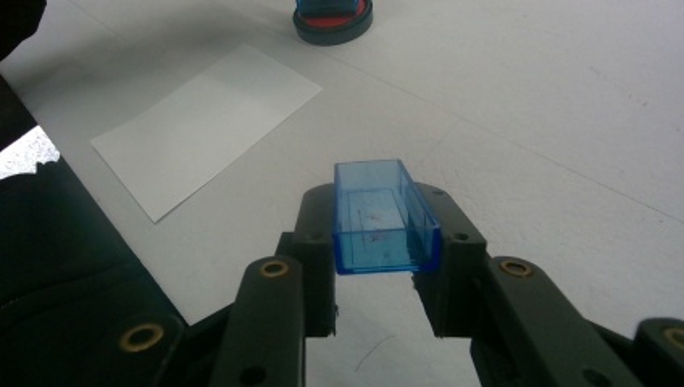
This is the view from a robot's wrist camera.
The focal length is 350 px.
What depth does the camera see the surface at (346, 105) at?
Answer:
~25.0 cm
From the camera's viewpoint, is the surface at (441, 24) closer in than the surface at (239, 278)? Write 1 for yes and 0 for no.
Answer:
0
How far away does the surface at (641, 173) sit from the point where this was shot?
Answer:
~18.7 cm
From where this photo was taken, how far away is the surface at (260, 245)?
Answer:
~20.0 cm
Can you tell me whether the surface at (455, 42) or the surface at (549, 228) is closer to the camera?
Answer:
the surface at (549, 228)
How far from the surface at (549, 228) is the surface at (260, 245)?
Answer:
~15.4 cm
how far apart the surface at (239, 278) and the surface at (346, 105)
Answer:
~13.7 cm
Estimate how far the surface at (641, 173) lies from the surface at (441, 24) in the physical scene.
Answer:
~17.7 cm
